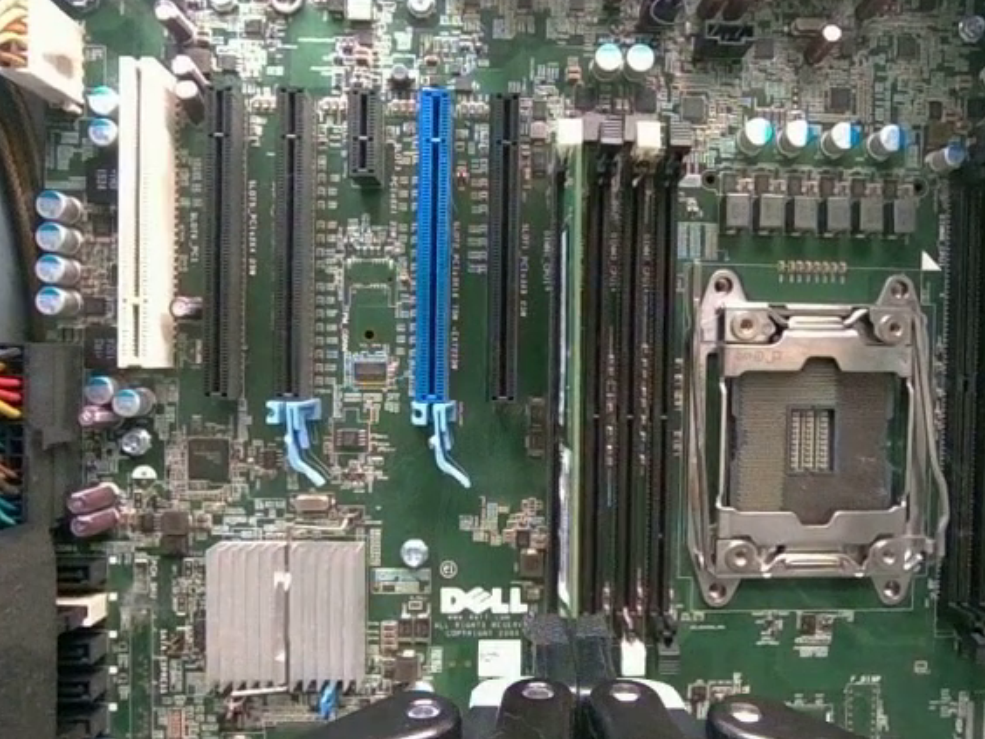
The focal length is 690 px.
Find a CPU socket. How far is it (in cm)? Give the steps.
Pixel: (811, 427)
Edge pixels: (813, 304), (813, 577)
Size in the image = 577 - 304 = 273 px
Physical size ≈ 8.4 cm
Depth = focal length · physical size / size in the image = 690 · 8.4 / 273 = 21.2 cm
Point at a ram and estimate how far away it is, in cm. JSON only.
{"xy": [568, 388], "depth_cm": 18.9}
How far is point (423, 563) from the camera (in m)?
0.210
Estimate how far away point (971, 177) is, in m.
0.206
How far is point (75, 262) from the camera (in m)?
0.200
